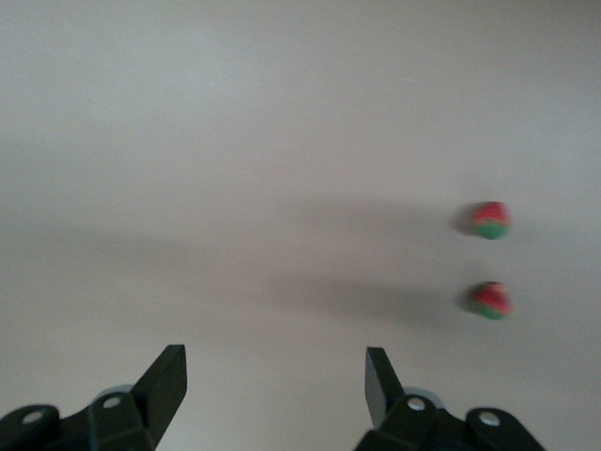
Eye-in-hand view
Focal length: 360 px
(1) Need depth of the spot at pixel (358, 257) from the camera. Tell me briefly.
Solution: Maybe 37.4 cm.
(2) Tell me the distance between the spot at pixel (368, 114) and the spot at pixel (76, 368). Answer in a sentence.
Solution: That's roughly 43.2 cm.
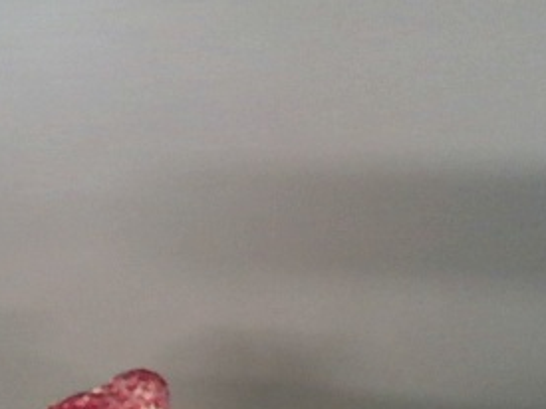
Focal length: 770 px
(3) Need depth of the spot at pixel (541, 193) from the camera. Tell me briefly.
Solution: Maybe 21.7 cm.
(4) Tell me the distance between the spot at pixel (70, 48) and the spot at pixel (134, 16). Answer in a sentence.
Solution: That's roughly 2.0 cm.
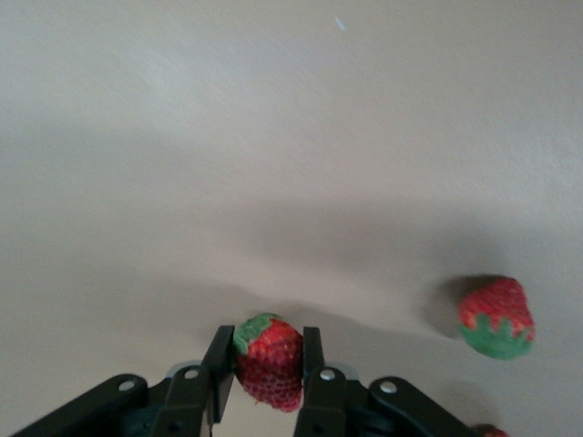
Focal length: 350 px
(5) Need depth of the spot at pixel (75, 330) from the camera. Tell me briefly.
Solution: Maybe 19.9 cm.
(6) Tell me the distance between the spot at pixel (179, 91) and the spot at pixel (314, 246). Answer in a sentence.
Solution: That's roughly 10.1 cm.
